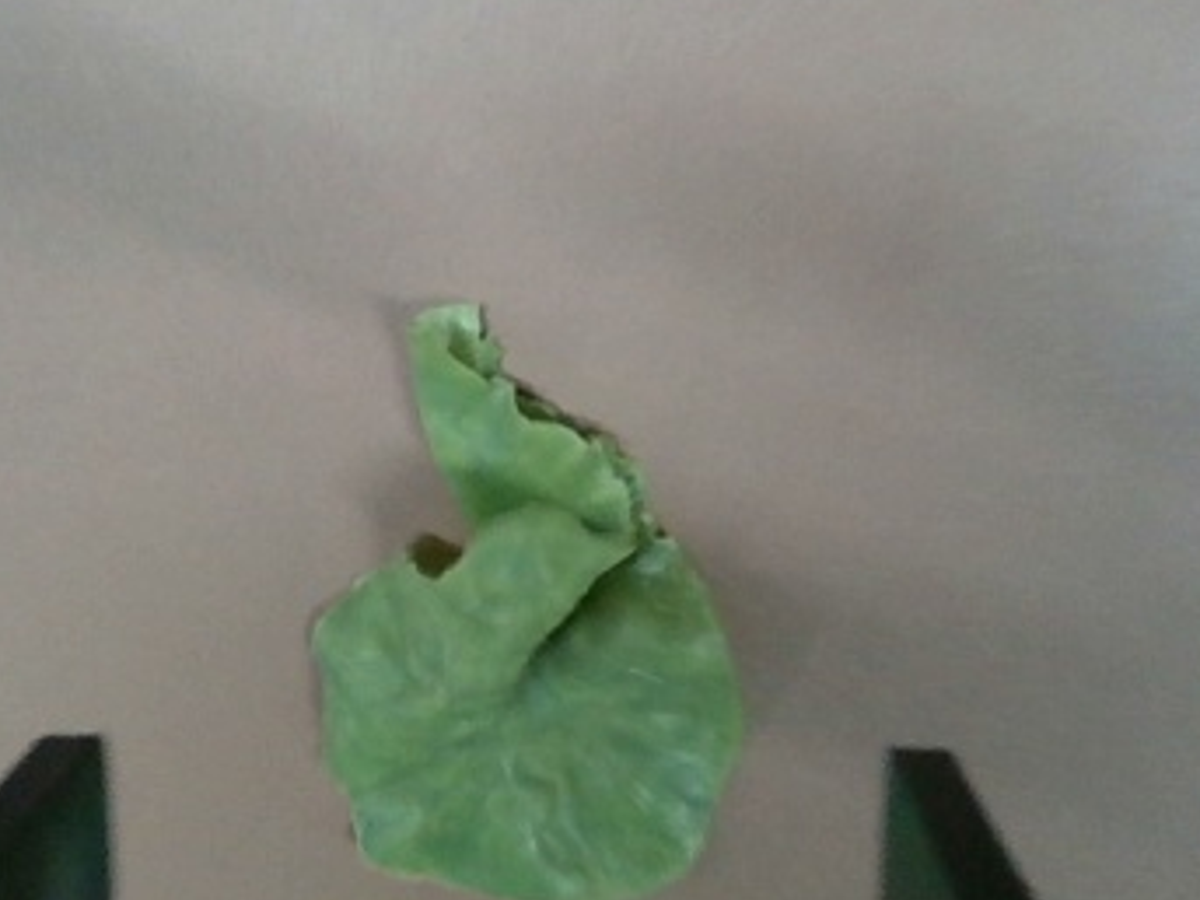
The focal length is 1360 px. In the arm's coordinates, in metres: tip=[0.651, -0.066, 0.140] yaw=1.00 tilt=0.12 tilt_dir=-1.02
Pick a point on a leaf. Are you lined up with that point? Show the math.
Leaf: pixel (523, 677)
Going straight down, the gripper lands at: (569, 470)
Error right in the picture ≈ -0.013 m
Error up in the picture ≈ -0.051 m
Picture right, in the arm's axes = (cos(yaw), sin(yaw)) = (cos(1.00), sin(1.00)) = (0.540, 0.841)
Picture up, in the arm's axes = (-sin(yaw), cos(yaw)) = (-0.841, 0.540)
Move = error right * picture right + error up * picture up = -0.013 * (0.540, 0.841) + (-0.051) * (-0.841, 0.540) = (0.036, -0.038) m
New position = tip + move = (0.651, -0.066) + (0.036, -0.038) = (0.687, -0.104) m
Distance to move = sqrt(0.036^2 + (-0.038)^2) = 0.052 m
Lined up (within 0.02 m)? 0.052 >= 0.02, so no
